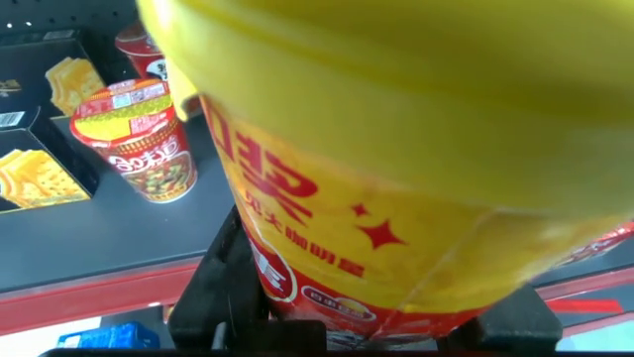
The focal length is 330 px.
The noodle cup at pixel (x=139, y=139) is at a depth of 26.8 cm.
